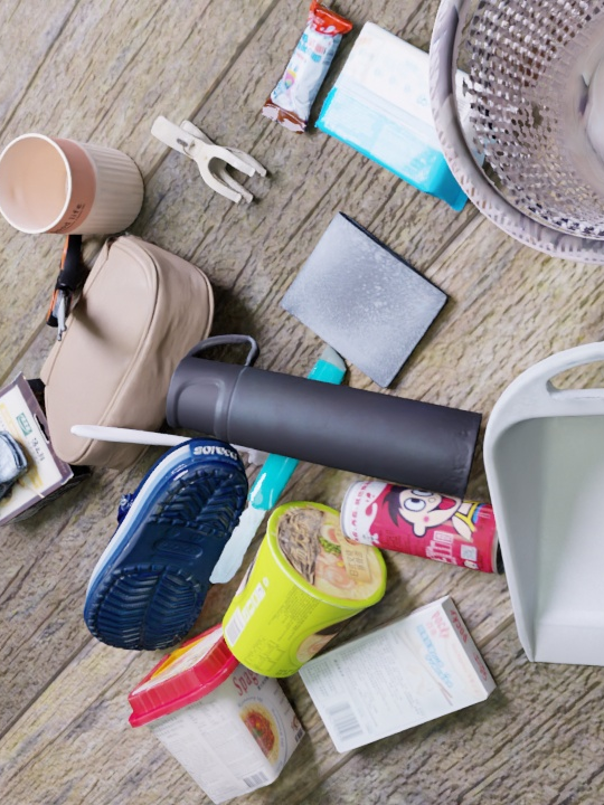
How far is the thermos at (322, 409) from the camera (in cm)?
81.1
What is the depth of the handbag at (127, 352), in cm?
90.3
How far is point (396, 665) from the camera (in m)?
0.85
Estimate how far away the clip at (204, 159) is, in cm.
87.6
